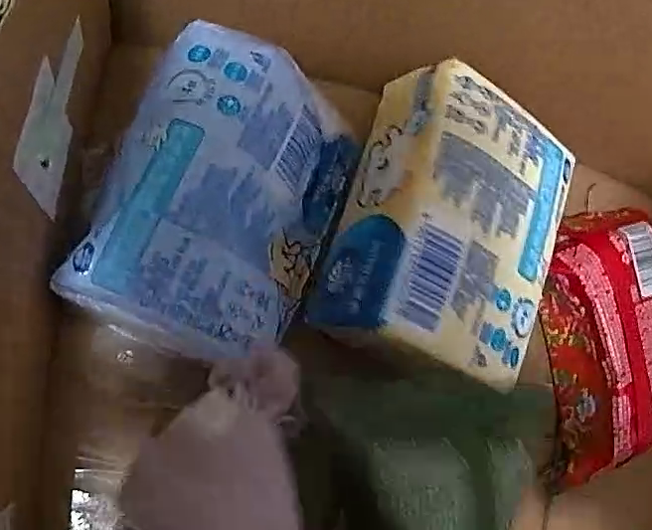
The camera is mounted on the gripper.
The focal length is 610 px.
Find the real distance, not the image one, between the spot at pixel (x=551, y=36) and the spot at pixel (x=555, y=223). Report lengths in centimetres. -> 6.4 cm
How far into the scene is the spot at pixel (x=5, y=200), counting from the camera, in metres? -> 0.125 m
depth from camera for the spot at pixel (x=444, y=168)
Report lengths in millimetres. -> 184 mm
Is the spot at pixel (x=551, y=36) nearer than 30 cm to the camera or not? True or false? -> True
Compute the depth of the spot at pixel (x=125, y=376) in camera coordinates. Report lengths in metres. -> 0.193 m
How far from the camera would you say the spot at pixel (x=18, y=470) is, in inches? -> 6.0 in
